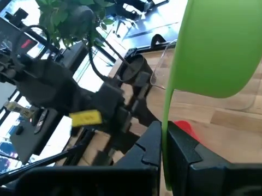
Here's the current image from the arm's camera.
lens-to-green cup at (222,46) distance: 8.8 centimeters
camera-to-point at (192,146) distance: 6.9 centimeters
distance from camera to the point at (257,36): 8.6 centimeters
